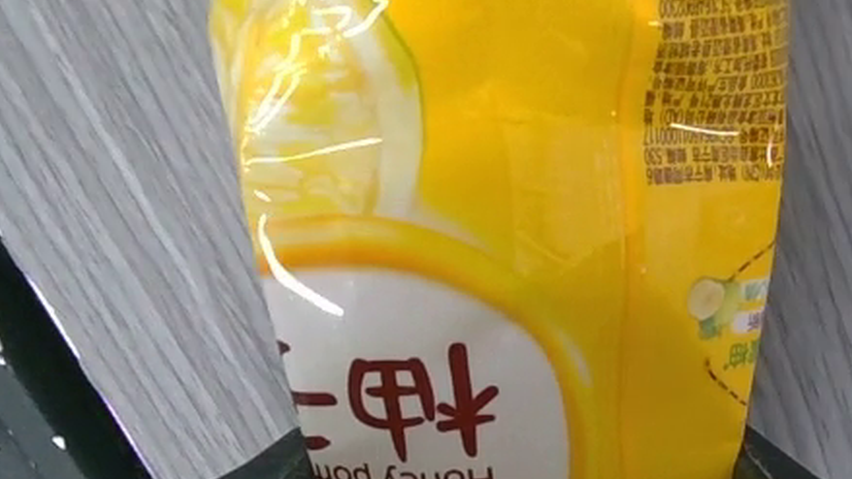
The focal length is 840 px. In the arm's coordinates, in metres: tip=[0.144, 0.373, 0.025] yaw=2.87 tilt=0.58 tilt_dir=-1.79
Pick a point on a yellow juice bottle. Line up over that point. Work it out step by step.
Yellow juice bottle: pixel (497, 24)
Spot straight below the gripper: (534, 423)
Offset right in the picture ≈ -0.002 m
Offset up in the picture ≈ 0.066 m
Picture right, in the arm's axes = (cos(yaw), sin(yaw)) = (cos(2.87), sin(2.87)) = (-0.963, 0.268)
Picture up, in the arm's axes = (-sin(yaw), cos(yaw)) = (-0.268, -0.963)
Move = offset right · picture right + offset up · picture up = -0.002 · (-0.963, 0.268) + 0.066 · (-0.268, -0.963) = (-0.016, -0.064) m
Goal = tip + move = (0.144, 0.373) + (-0.016, -0.064) = (0.128, 0.309) m
Length of the move = √((-0.016)² + (-0.064)²) = 0.066 m
Already lined up (within 0.02 m)? 0.066 ≥ 0.02, so no
